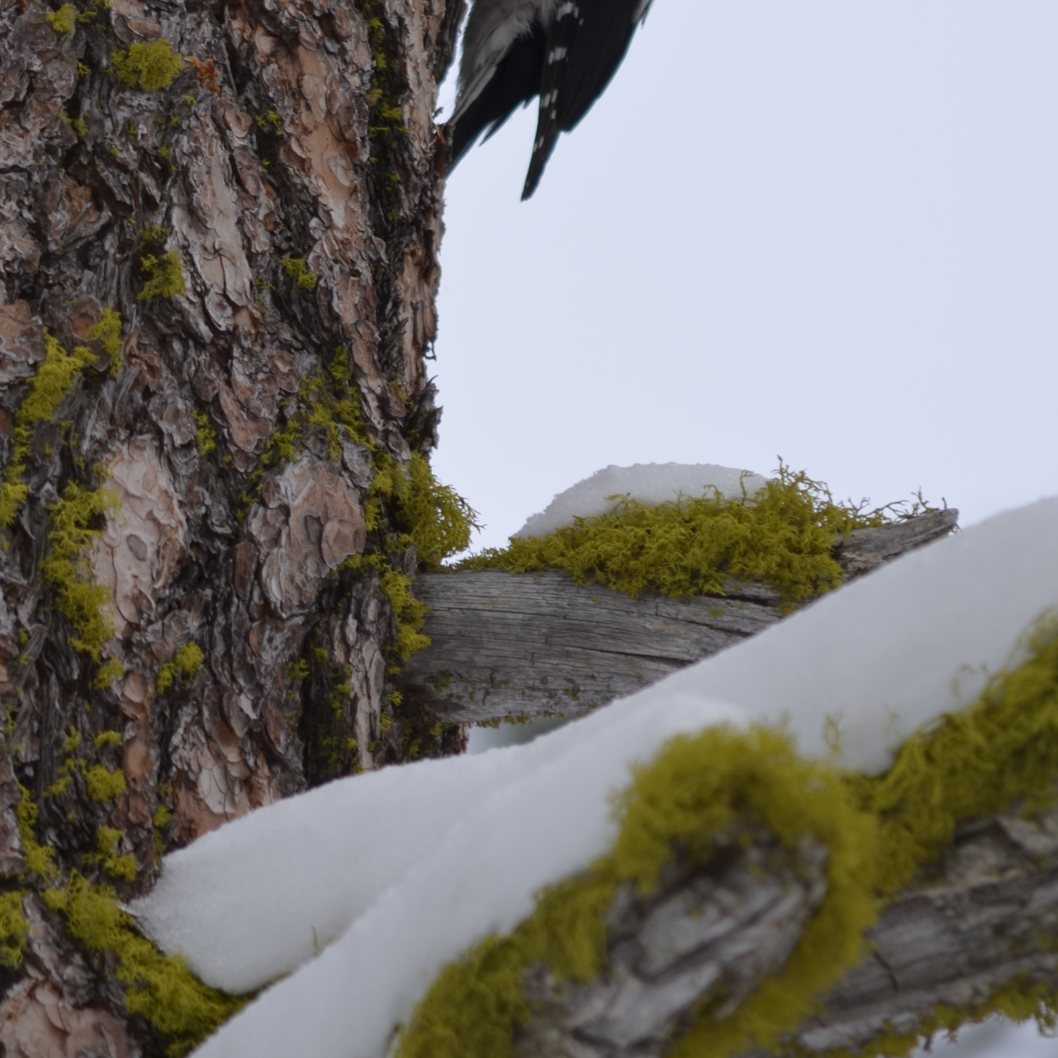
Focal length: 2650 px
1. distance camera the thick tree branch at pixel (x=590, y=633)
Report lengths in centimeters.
84.0
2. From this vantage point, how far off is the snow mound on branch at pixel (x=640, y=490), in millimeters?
907
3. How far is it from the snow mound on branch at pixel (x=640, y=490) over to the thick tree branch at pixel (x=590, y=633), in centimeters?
7.9
